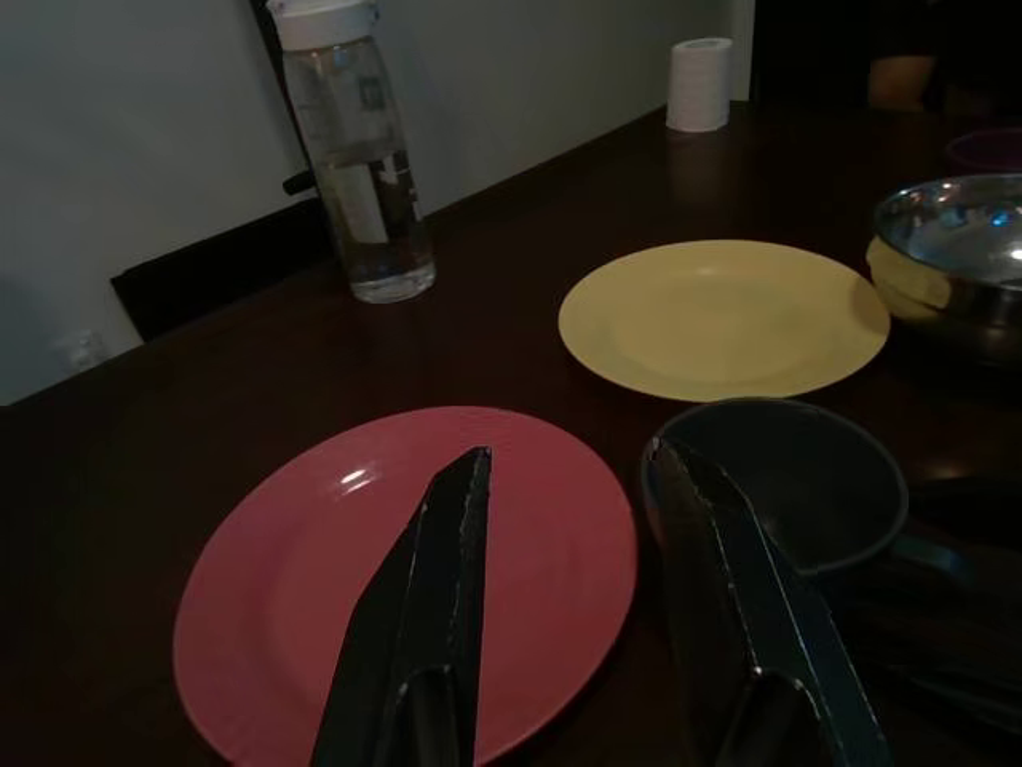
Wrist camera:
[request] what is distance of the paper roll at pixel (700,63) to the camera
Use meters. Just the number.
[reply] 0.75
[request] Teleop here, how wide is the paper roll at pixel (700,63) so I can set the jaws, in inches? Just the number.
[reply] 3
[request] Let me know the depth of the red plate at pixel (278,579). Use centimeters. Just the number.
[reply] 29
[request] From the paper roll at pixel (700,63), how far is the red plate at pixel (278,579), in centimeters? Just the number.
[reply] 72
